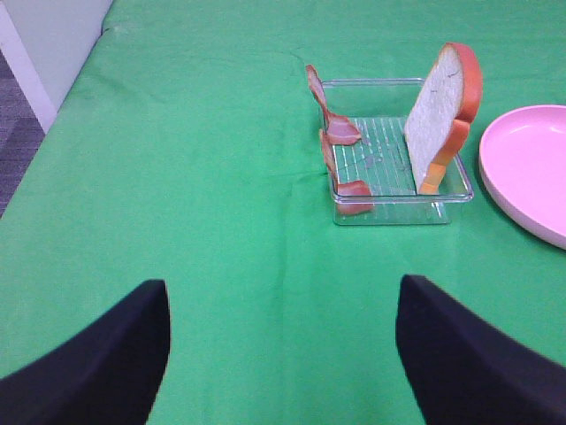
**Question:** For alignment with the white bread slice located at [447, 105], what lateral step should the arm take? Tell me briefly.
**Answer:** 16.3cm to the right, more or less.

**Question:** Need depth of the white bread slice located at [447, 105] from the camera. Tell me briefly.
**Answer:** 42.0cm or so.

